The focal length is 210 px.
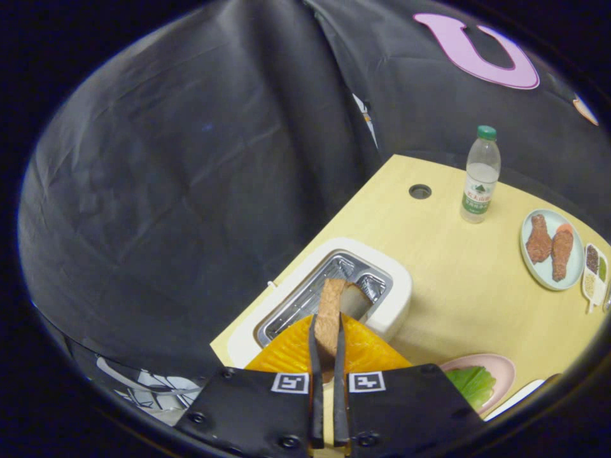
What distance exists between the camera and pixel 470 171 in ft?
0.833

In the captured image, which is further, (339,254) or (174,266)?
(174,266)

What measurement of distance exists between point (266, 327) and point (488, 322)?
32.7 centimetres

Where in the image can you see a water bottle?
(480, 178)

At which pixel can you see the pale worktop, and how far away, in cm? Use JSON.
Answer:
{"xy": [457, 286], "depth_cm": 26.6}

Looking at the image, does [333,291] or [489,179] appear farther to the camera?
[489,179]

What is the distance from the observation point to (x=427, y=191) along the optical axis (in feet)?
1.417

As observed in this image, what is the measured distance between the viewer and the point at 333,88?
45.8 centimetres

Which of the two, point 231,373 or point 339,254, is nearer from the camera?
point 231,373

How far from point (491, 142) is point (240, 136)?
0.508 meters

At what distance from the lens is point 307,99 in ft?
1.509

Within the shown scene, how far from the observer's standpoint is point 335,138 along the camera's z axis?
0.561 metres

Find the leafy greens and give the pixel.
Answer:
(473, 383)

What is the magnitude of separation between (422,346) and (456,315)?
0.257ft

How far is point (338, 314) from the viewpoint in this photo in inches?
4.83

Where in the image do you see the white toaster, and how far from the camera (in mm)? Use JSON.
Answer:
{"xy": [391, 305], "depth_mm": 157}

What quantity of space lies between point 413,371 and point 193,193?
0.533 m

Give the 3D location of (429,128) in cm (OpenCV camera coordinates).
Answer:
(34.2, -33.9, 45.6)

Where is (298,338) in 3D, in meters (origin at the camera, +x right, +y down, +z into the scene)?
(-0.006, 0.072, 0.106)

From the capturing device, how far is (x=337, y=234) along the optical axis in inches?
17.76

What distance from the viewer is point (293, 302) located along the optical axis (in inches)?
8.02

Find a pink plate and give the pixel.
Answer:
(499, 366)
